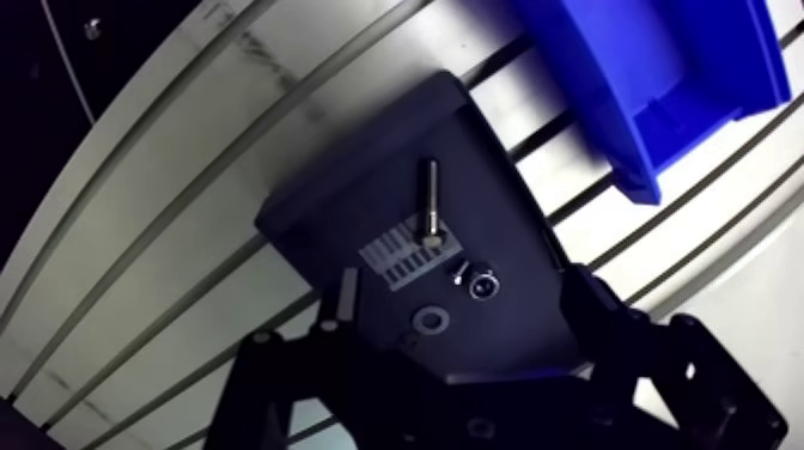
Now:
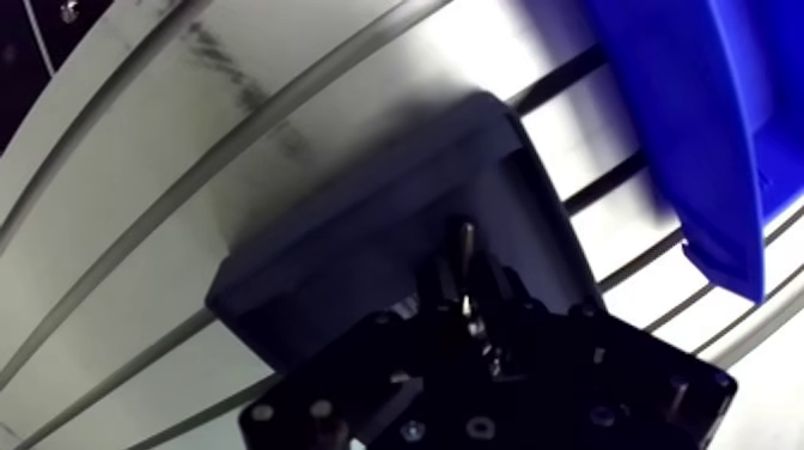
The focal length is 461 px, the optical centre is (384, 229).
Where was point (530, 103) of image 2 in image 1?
[480, 78]
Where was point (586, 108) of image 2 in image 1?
[520, 79]
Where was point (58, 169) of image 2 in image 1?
[137, 138]
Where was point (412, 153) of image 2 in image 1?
[396, 113]
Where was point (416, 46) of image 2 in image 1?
[398, 42]
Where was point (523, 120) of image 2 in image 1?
[475, 89]
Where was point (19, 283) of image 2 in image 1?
[94, 234]
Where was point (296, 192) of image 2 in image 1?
[318, 146]
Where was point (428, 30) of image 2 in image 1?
[406, 30]
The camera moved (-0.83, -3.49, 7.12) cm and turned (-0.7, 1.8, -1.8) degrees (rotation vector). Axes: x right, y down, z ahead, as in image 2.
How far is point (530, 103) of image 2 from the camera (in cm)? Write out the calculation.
Match in image 1: (480, 78)
Lens distortion: too large to triangulate
Estimated depth ≈ 16.3 cm
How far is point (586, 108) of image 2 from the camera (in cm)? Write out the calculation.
Match in image 1: (520, 79)
Lens distortion: too large to triangulate
Estimated depth ≈ 16.0 cm
